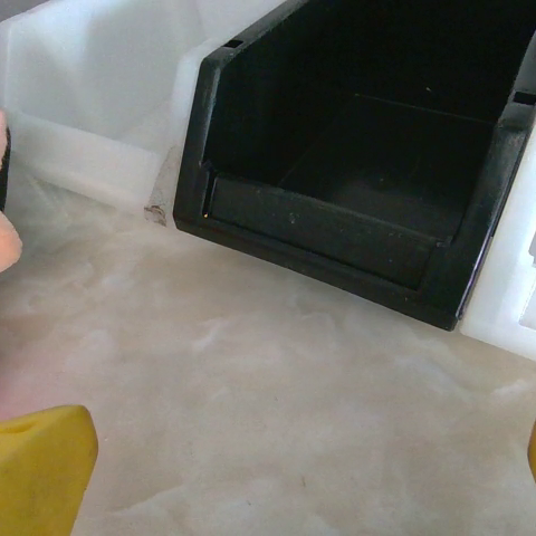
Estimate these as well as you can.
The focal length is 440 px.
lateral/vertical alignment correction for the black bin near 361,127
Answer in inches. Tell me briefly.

That's 1.2 inches to the right and 1.3 inches up.

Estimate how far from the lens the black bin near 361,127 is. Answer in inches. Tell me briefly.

Maybe 10.5 inches.

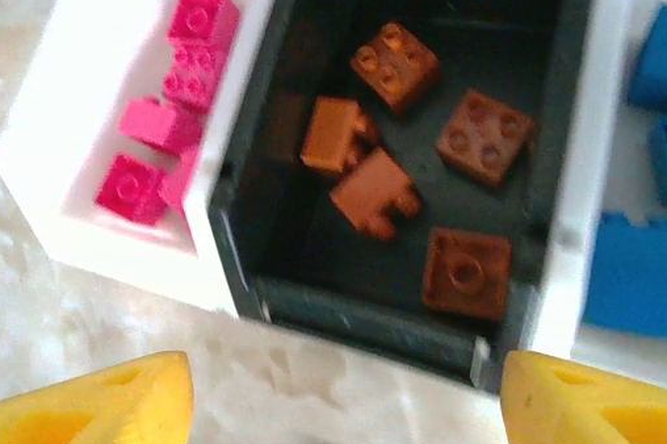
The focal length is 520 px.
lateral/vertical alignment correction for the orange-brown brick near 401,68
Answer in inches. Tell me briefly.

That's 1.1 inches to the right and 0.6 inches up.

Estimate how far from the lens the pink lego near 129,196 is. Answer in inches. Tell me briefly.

Maybe 10.9 inches.

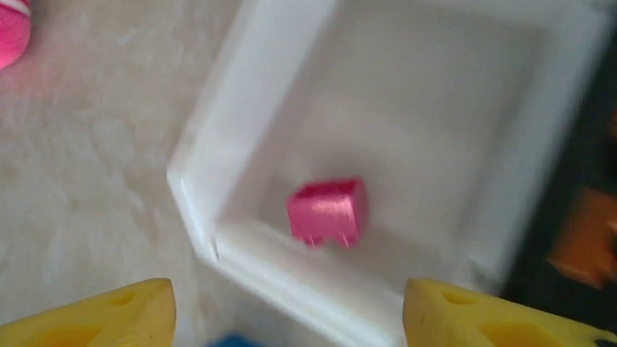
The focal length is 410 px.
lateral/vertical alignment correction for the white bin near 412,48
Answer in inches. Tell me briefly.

That's 2.6 inches to the right and 1.0 inches up.

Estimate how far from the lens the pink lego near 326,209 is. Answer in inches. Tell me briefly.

Maybe 7.1 inches.

